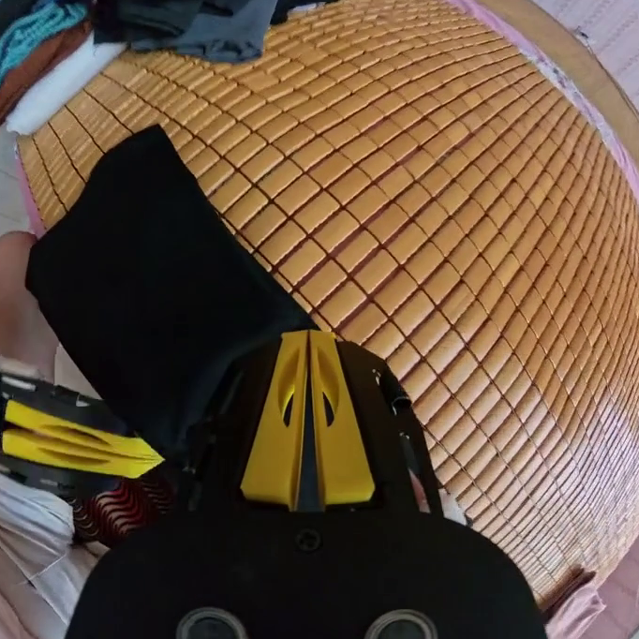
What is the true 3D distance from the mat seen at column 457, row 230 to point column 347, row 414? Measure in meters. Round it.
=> About 0.23 meters.
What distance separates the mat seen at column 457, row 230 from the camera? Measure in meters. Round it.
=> About 0.23 meters.
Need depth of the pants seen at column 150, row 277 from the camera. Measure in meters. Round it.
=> About 0.20 meters.
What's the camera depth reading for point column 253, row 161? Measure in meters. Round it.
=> About 0.22 meters.
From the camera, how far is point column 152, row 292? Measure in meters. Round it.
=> About 0.20 meters.
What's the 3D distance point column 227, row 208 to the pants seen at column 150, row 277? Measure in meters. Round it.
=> About 0.09 meters.
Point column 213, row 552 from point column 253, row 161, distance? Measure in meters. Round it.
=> About 0.27 meters.
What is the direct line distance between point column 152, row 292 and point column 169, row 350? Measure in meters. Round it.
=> About 0.05 meters.
